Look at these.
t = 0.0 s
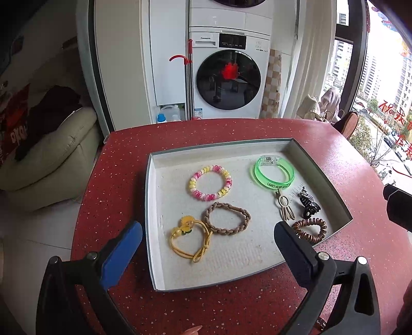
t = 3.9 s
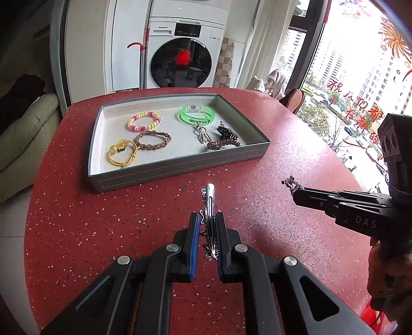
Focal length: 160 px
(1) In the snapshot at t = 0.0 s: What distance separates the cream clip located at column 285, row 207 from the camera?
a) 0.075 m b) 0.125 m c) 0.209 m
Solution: c
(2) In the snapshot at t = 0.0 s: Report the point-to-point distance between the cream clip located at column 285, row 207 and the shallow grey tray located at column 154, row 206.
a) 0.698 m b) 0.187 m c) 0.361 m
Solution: b
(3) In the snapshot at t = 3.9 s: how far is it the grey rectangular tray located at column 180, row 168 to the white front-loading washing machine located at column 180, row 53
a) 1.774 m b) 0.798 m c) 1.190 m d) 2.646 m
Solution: c
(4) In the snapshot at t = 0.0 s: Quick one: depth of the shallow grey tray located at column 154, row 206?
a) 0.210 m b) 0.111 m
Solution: a
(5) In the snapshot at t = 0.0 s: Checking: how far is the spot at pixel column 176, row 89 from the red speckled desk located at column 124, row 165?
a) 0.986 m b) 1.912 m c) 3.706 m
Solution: a
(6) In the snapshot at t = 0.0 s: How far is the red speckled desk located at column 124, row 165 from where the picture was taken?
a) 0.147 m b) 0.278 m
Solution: b
